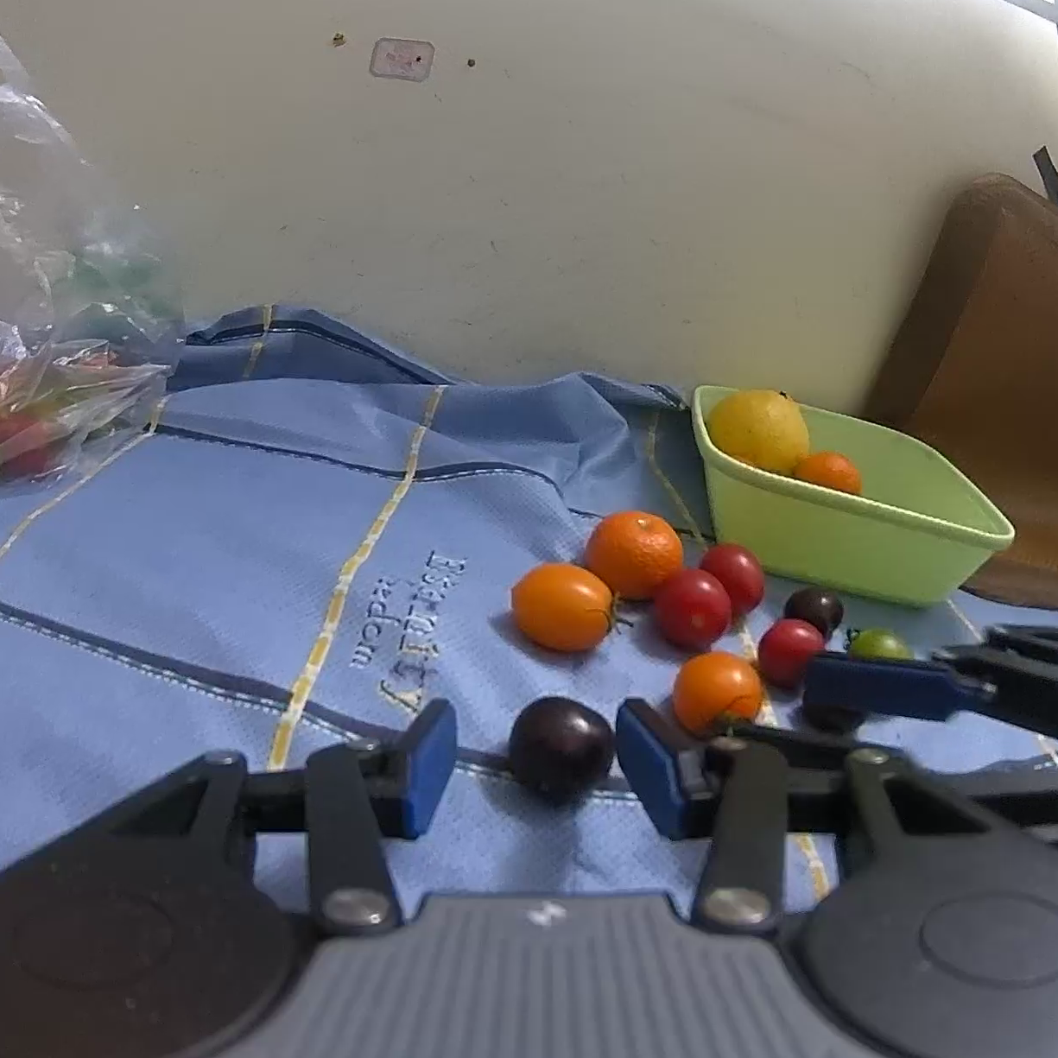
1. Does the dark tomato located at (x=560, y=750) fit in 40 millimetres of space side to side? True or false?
True
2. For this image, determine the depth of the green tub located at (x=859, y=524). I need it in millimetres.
Approximately 261 millimetres
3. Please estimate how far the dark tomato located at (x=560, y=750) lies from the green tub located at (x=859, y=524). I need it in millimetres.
Approximately 181 millimetres
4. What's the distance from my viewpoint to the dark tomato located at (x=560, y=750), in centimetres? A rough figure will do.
Approximately 16 centimetres
